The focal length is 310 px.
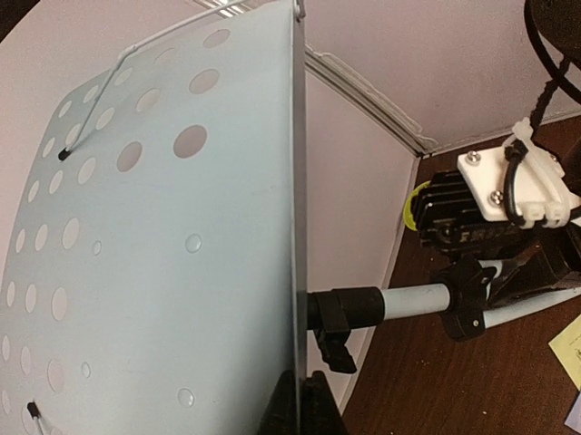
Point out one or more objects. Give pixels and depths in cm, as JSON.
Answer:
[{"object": "thin plate", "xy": [154, 254], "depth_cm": 11.9}]

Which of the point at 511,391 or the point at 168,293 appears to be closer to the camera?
the point at 168,293

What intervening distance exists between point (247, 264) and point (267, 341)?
0.092 feet

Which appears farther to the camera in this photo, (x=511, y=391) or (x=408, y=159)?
(x=408, y=159)

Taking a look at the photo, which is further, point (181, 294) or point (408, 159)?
point (408, 159)

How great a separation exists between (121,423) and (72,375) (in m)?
0.04

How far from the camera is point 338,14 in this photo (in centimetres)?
48.6

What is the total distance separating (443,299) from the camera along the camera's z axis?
0.18 metres

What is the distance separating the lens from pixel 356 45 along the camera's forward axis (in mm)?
545

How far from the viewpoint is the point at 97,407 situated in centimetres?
10.2

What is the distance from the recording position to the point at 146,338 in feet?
0.36

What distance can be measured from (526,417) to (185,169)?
0.48m

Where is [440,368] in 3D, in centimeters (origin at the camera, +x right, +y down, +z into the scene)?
(23.8, 23.7, 43.6)

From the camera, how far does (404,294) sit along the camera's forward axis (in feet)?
0.57

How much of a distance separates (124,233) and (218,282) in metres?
0.06

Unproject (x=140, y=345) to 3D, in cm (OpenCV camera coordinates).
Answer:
(-6.5, 4.9, 10.8)

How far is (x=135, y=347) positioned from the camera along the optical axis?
0.11 m

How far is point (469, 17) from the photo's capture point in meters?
0.38
